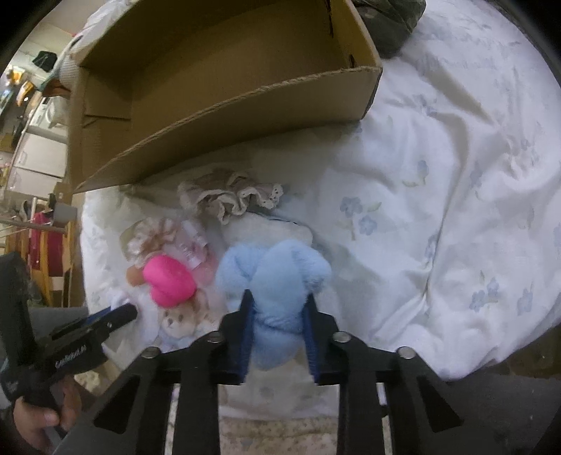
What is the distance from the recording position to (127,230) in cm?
21.2

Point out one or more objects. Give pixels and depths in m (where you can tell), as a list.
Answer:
- fluffy blue scrunchie (276,273): 0.108 m
- dark grey garment (389,21)
- taupe lace scrunchie (228,197)
- open cardboard box (224,104): 0.082 m
- white floral bedsheet (438,174): 0.124 m

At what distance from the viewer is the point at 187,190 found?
14.5 centimetres

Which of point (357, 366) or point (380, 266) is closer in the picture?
point (357, 366)

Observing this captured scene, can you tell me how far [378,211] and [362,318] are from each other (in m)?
0.074

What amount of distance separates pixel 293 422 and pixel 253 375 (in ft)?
0.216

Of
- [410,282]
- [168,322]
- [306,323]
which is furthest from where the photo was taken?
[168,322]

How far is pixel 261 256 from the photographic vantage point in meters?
0.123

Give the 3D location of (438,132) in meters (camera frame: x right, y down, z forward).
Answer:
(0.132, -0.091, 0.124)

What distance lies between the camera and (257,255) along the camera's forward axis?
0.124 m

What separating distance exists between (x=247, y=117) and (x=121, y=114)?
233 mm

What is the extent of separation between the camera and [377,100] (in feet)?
0.464

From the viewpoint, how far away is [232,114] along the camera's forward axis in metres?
0.096

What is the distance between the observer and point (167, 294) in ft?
0.493

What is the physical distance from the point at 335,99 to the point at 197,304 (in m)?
0.185

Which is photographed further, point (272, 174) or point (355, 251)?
point (272, 174)

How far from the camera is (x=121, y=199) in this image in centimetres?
22.2

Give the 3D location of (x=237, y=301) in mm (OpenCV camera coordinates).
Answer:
(-25, 36, 126)
